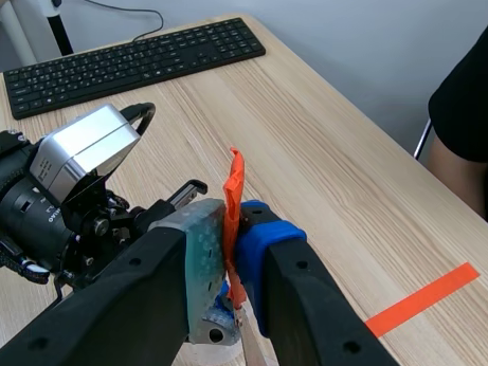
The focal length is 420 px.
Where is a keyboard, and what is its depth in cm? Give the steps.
Position in the image: (39, 88)
Edge pixels: (7, 96), (254, 35)
Size in pixels = √((254 − 7)² + (96 − 35)²) = 254 px
Actual size ≈ 42.1 cm
Distance from the camera = focal length × actual size / size in pixels = 420 × 42.1 / 254 = 69.6 cm
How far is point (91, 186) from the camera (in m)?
0.25
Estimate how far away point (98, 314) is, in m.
0.07
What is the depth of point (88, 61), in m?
0.69
